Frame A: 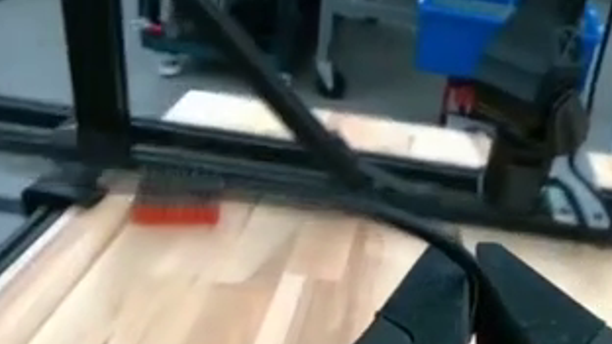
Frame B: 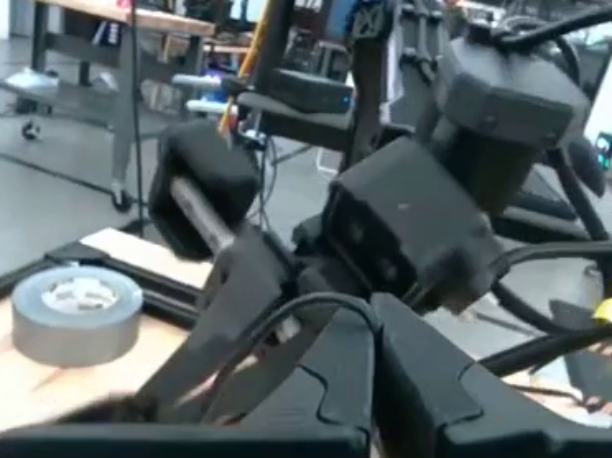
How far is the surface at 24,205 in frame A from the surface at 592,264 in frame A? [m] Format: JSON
{"estimate_m": 0.467}
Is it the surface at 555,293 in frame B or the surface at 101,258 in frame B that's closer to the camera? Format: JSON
{"estimate": "surface at 101,258 in frame B"}
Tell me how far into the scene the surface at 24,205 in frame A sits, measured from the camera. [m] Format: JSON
{"estimate_m": 0.552}
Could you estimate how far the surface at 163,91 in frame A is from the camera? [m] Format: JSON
{"estimate_m": 2.446}
